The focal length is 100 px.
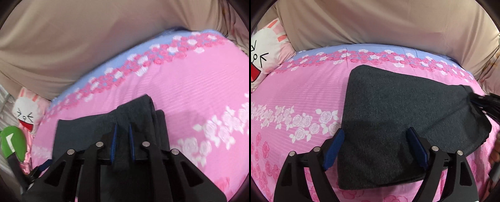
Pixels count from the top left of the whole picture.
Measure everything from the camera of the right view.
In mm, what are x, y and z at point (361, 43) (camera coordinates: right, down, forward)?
(-69, -288, 389)

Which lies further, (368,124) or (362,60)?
(362,60)

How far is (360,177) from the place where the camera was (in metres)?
0.079

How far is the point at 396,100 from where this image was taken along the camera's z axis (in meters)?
0.149

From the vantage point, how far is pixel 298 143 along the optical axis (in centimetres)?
10.8

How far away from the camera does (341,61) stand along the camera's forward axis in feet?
0.880

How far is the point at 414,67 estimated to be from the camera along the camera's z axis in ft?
0.928

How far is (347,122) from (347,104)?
1.23 inches

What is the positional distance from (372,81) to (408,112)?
8.2cm

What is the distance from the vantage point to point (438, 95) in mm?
161

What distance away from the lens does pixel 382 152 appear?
0.099 m

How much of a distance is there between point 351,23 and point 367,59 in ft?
0.637

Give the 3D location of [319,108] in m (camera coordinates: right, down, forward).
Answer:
(-0.103, 0.007, 0.154)

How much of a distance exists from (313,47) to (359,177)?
59.6 cm

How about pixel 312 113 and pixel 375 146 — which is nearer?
pixel 375 146

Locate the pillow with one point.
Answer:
[262,51]

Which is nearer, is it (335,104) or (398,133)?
(398,133)

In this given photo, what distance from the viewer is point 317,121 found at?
13.7 centimetres
